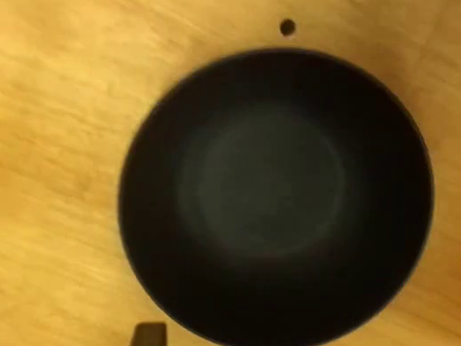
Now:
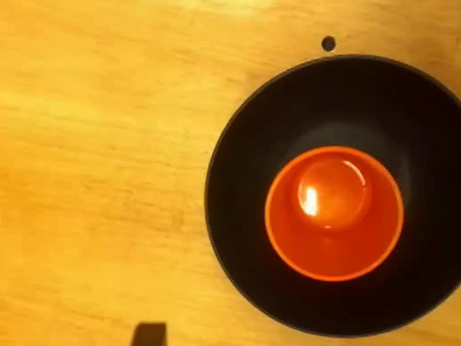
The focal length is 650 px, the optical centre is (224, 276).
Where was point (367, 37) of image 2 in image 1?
[329, 31]
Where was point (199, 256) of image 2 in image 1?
[100, 230]
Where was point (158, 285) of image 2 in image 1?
[47, 252]
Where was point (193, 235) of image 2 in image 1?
[97, 205]
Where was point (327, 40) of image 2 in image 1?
[287, 23]
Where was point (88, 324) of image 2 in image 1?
out of view
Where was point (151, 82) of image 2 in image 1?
[78, 21]
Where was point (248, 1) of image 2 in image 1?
out of view
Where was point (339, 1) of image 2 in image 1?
out of view
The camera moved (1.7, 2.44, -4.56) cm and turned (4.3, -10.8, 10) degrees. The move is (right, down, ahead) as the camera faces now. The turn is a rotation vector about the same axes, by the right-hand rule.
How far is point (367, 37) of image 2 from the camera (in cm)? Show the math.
Same point in image 1: (329, 31)
Lens distortion: small
Corrected for the turn = (329, 31) rotated by (-4.3, 10.8, -10) degrees = (413, 51)
Shift in x = 413 - 367 = 46 px
Pixels from centre = 413 - 224 = 189 px
Depth = (focal length × move right - pixels from centre × move ahead) / shift = (650 × 1.7 - 189 × (-4.56)) / 46 = (1105 - (-861.84)) / 46 = 1966.84 / 46 = 42.8 cm
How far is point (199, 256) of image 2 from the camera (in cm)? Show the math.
Same point in image 1: (100, 230)
Lens distortion: small
Corrected for the turn = (100, 230) rotated by (-4.3, 10.8, -10) degrees = (222, 290)
Shift in y = 290 - 256 = 34 px
Pixels from centre = 290 - 276 = 14 px
Depth = (focal length × move down - pixels from centre × move ahead) / shift = (650 × 2.44 - 14 × (-4.56)) / 34 = (1586 - (-63.84)) / 34 = 1649.84 / 34 = 48.5 cm
